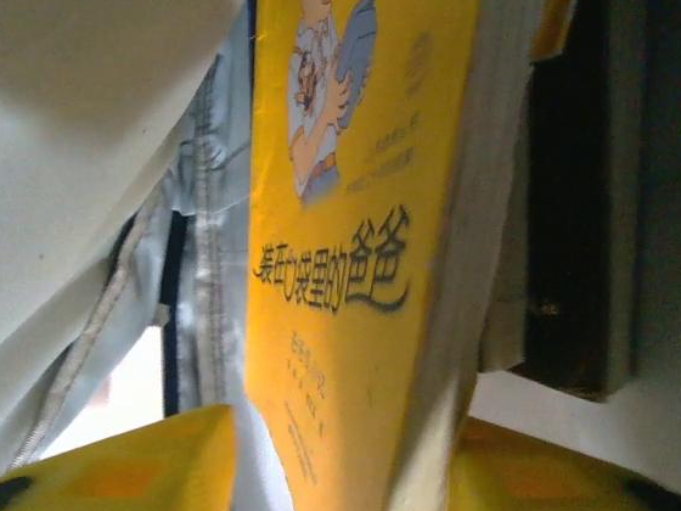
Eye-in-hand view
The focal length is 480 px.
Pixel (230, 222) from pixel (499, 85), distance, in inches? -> Approximately 7.7 inches.
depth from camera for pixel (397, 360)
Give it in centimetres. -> That's 8.0 centimetres.
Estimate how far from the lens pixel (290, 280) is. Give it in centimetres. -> Depth: 14.1 centimetres.
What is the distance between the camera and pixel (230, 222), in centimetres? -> 24.6 centimetres, roughly.
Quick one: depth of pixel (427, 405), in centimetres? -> Pixel (427, 405) sits about 7.6 centimetres away.
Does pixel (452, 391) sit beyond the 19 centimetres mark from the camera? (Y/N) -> N
